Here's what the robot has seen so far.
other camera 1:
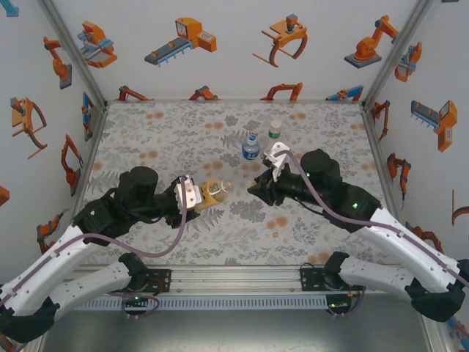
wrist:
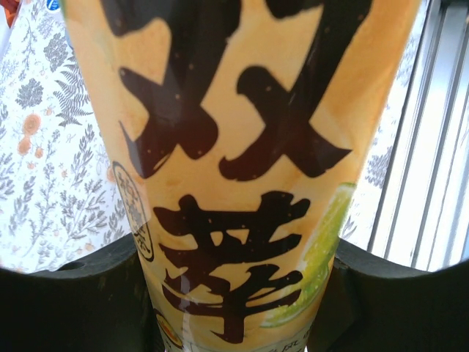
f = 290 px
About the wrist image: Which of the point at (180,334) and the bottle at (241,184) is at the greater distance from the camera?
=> point at (180,334)
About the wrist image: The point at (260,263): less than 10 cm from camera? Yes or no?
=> Yes.
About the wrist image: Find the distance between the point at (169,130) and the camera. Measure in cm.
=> 5.1
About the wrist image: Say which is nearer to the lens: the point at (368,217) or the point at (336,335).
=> point at (336,335)
